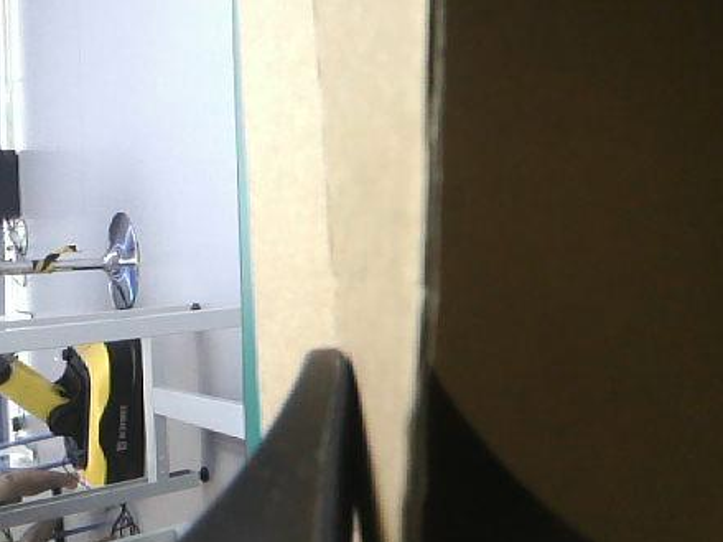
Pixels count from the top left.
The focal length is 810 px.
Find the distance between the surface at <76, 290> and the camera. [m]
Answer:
3.488
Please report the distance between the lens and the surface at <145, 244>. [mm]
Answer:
2971
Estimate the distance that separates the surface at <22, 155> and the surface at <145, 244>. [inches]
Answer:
63.1
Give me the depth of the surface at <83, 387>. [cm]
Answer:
275.7
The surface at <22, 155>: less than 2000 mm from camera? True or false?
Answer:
False
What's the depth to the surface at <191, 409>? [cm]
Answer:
251.7
